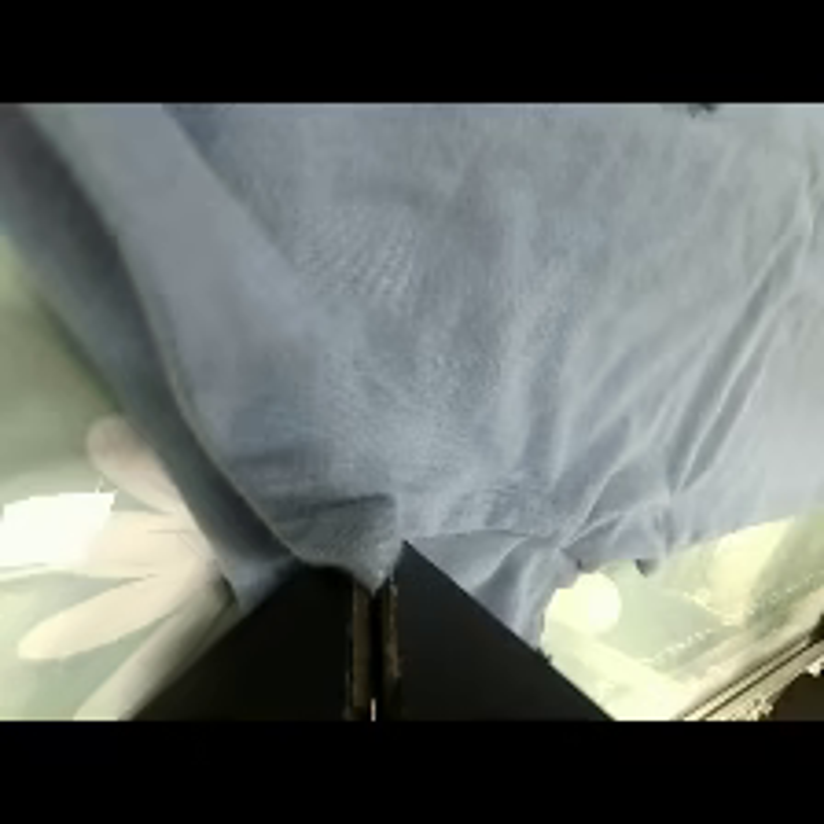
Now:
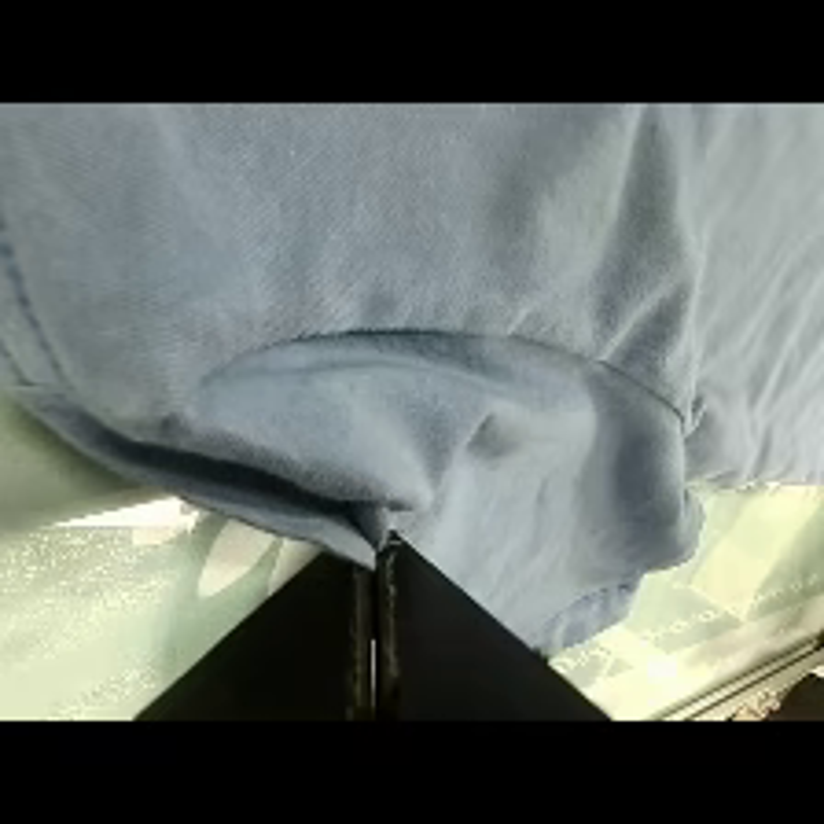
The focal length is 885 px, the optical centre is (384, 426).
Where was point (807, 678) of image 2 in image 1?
[800, 677]
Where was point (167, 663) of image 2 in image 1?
hidden
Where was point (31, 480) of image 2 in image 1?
out of view
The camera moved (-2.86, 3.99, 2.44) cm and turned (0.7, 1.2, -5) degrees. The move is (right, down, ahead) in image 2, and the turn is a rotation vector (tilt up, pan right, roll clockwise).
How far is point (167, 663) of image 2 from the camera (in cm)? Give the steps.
Match in image 1: hidden, so can't triangulate
Estimated depth ~ 18.0 cm
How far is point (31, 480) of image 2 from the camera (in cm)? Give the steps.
Match in image 1: out of view, so can't triangulate
Estimated depth ~ 13.6 cm
